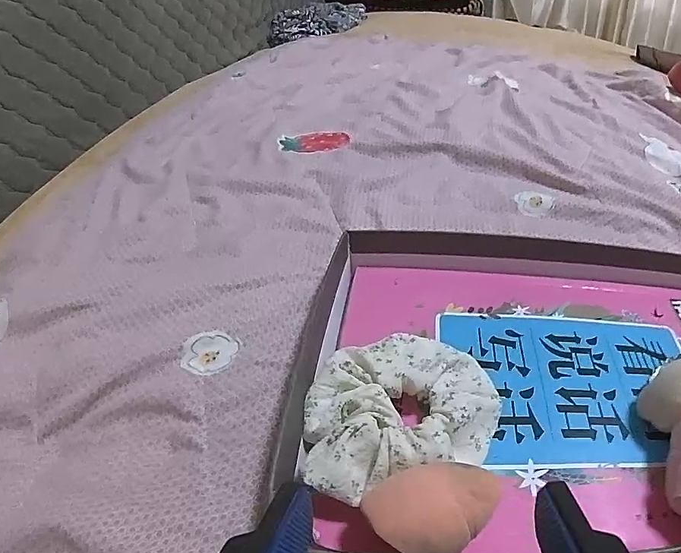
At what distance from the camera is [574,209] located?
0.37 m

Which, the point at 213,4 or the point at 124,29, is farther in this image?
the point at 213,4

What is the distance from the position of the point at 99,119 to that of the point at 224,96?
204 millimetres

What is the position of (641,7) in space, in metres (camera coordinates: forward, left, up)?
(1.942, -1.556, 1.660)

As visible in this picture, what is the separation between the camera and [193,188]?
43.9 centimetres

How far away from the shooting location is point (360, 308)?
0.987 ft

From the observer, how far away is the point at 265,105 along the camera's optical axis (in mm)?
606

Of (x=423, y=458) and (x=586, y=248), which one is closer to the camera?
(x=423, y=458)

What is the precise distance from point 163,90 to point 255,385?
730mm

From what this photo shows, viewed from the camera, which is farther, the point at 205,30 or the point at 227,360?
the point at 205,30

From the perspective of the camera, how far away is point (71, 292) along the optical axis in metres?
0.33

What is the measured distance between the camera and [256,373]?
0.26 m

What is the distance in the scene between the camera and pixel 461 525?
145 millimetres

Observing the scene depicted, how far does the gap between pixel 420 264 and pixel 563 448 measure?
16.8 cm

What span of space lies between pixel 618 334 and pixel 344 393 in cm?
18.6

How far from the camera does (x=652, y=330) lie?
263 mm

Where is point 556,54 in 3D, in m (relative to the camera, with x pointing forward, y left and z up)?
(0.981, -0.493, 0.581)

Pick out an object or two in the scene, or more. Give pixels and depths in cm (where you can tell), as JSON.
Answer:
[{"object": "floral scrunchie", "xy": [387, 425], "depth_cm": 19.5}, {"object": "grey quilted headboard", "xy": [15, 52]}, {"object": "shallow box", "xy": [349, 254], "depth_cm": 33.1}, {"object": "peach plush", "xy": [433, 512], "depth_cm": 14.7}]
